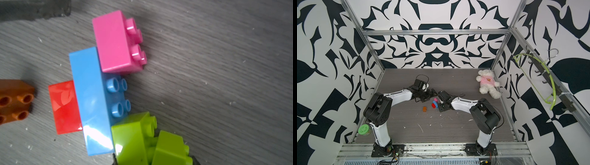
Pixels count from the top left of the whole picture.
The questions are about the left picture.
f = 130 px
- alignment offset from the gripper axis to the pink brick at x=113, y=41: 2.9 centimeters to the left, then 7.9 centimeters up
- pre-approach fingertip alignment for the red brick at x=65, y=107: 7.6 centimeters to the left, then 3.2 centimeters up
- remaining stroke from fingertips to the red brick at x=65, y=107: 2.0 centimeters
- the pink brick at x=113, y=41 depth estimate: 7.6 centimeters
